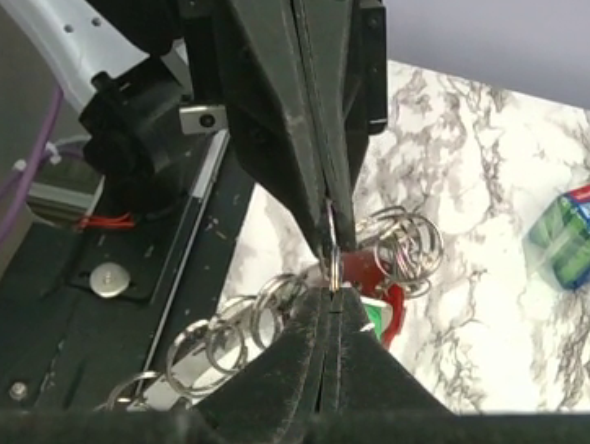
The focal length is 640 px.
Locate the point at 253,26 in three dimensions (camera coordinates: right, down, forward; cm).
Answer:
(-1.2, -5.7, 19.0)

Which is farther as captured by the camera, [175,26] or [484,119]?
[484,119]

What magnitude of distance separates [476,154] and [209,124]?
0.452 metres

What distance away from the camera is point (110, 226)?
1.778ft

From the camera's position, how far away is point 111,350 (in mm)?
493

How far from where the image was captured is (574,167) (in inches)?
25.56

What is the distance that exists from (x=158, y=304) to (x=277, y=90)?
1.185 ft

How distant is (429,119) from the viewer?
2.175 ft

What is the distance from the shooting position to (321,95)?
187 mm

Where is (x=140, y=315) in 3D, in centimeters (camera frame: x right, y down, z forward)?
(-11.8, 7.3, 51.0)

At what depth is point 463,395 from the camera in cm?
49.8

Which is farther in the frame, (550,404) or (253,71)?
(550,404)

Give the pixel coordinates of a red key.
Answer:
(364, 273)

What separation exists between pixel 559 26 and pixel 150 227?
0.478 m

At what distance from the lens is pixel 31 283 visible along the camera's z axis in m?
0.514

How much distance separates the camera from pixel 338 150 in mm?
183

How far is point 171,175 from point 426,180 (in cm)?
24.6

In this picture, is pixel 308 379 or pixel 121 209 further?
pixel 121 209
